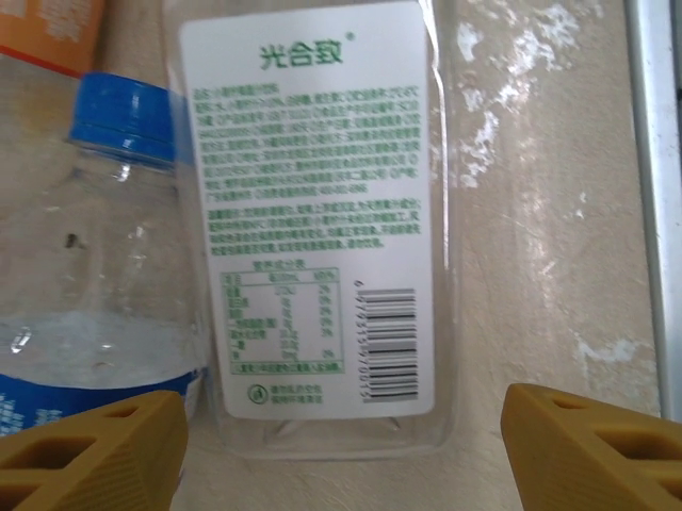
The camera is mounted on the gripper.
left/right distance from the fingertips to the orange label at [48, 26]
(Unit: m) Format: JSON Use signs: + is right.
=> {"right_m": -0.072}
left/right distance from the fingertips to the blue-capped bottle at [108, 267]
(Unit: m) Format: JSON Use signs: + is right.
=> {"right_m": -0.055}
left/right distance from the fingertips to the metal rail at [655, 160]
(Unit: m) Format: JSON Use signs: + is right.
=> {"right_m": 0.094}
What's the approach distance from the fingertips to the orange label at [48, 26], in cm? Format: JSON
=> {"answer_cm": 4.6}
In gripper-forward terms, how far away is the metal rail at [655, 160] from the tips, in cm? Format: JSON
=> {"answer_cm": 5.4}
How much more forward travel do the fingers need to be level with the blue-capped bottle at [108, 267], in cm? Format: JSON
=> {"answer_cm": 1.7}
